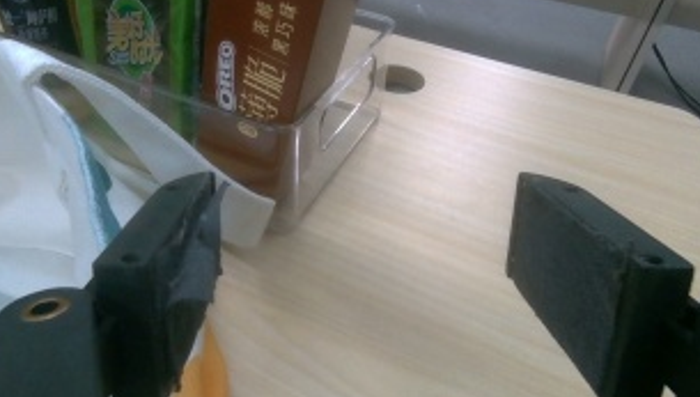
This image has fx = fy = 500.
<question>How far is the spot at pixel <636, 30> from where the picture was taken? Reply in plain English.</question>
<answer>It's about 142.0cm away.</answer>
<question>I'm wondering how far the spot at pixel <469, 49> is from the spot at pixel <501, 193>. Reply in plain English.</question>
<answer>Looks like 166.8cm.</answer>
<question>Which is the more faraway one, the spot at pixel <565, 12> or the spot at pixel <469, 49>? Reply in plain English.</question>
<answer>It's the spot at pixel <565, 12>.</answer>
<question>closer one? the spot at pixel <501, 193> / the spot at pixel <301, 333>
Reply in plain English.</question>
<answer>I'd say the spot at pixel <301, 333>.</answer>
